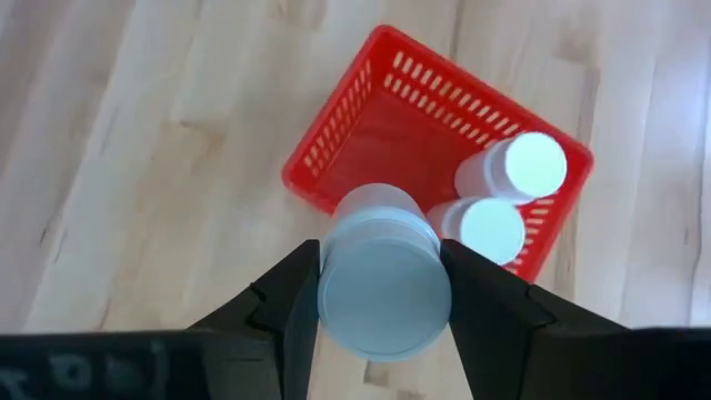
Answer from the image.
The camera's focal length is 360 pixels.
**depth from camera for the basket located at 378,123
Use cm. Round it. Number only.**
26

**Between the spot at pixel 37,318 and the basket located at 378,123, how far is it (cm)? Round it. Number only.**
26

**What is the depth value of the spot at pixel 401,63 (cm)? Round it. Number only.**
22

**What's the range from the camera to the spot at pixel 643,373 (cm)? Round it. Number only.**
4

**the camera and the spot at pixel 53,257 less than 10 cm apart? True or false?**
false

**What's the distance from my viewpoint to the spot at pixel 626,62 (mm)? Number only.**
285

